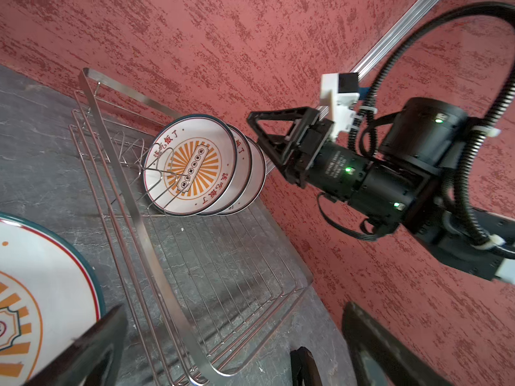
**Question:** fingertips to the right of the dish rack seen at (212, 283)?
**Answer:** yep

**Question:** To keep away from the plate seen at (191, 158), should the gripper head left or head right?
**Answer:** right

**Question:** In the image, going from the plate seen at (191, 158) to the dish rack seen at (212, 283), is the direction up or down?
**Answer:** down

